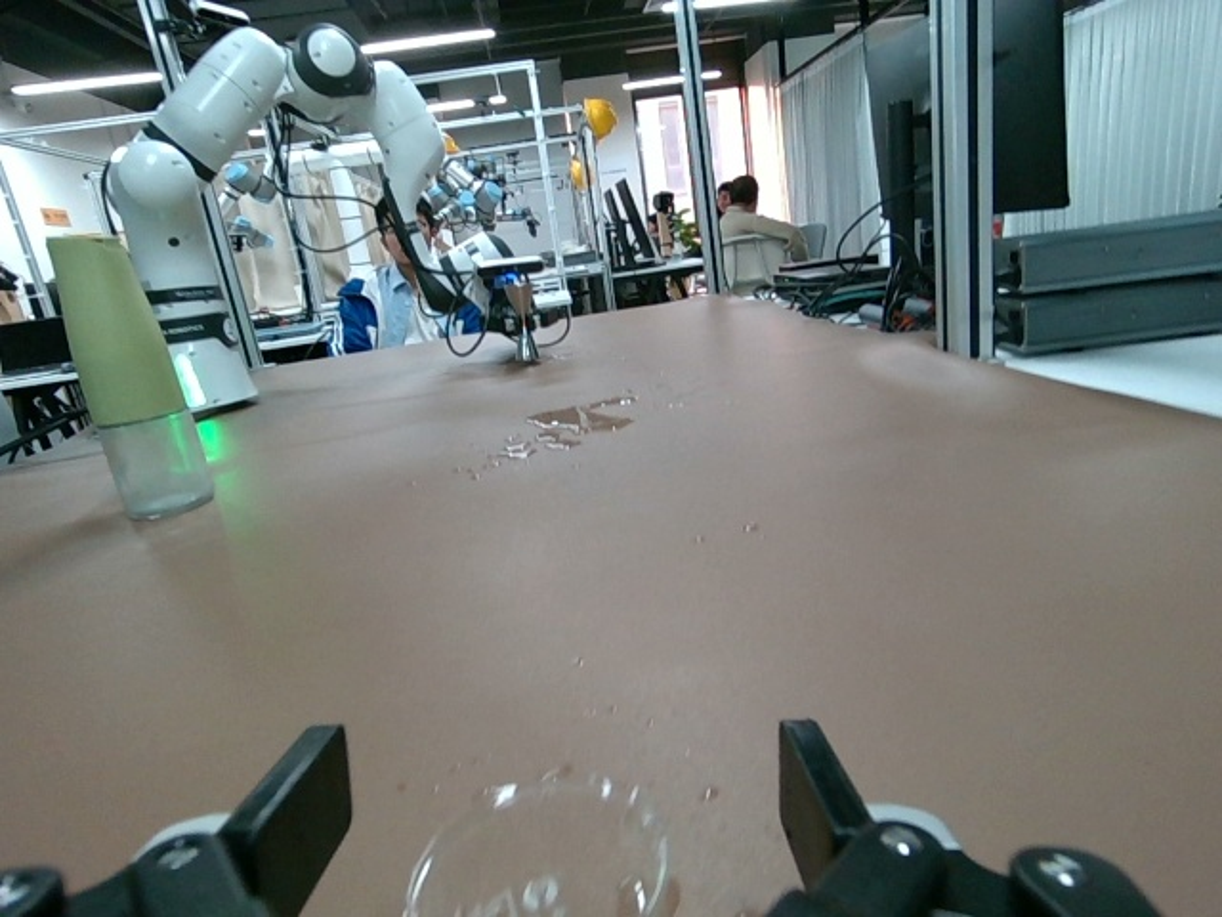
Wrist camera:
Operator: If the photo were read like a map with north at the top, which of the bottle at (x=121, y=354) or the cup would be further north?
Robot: the bottle
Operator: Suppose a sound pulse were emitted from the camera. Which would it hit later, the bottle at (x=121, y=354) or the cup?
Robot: the bottle
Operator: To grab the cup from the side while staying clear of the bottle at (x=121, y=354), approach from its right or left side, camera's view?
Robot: right
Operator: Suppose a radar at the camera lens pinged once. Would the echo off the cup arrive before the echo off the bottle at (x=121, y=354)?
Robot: yes
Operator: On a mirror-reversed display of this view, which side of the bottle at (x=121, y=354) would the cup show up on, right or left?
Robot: left
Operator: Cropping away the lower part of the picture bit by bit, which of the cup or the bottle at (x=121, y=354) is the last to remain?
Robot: the bottle
